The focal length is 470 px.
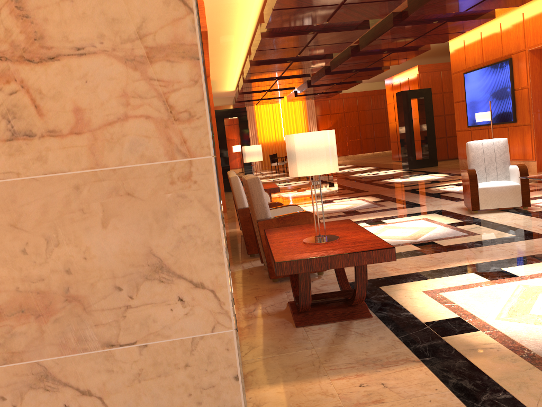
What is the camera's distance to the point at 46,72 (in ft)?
4.86

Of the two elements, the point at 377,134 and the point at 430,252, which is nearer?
the point at 430,252

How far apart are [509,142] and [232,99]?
665 inches

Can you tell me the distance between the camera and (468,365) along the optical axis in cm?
237

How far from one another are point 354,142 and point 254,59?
16.4 m

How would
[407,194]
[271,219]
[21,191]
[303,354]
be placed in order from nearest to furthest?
[21,191] < [303,354] < [271,219] < [407,194]

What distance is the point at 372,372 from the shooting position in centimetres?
240

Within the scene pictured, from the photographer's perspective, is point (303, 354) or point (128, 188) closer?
point (128, 188)

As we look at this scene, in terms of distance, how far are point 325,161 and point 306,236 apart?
662 mm

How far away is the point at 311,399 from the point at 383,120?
84.1 feet

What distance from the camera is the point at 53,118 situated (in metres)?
1.49

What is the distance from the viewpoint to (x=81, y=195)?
59.8 inches

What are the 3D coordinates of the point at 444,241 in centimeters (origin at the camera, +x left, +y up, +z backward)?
(-186, -60, -500)

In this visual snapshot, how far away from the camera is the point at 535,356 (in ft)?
7.79

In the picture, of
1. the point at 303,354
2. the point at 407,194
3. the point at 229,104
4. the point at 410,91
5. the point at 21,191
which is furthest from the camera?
the point at 229,104

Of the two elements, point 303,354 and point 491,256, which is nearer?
point 303,354

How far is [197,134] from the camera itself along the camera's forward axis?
1550 mm

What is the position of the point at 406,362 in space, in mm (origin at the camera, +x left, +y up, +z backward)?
(-716, -934, -2472)

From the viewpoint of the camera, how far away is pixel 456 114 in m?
13.2

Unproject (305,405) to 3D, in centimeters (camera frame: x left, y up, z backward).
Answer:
(-16, -102, -217)

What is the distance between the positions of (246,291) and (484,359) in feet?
6.80

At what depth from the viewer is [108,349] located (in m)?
1.56

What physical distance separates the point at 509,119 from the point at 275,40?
5803 millimetres
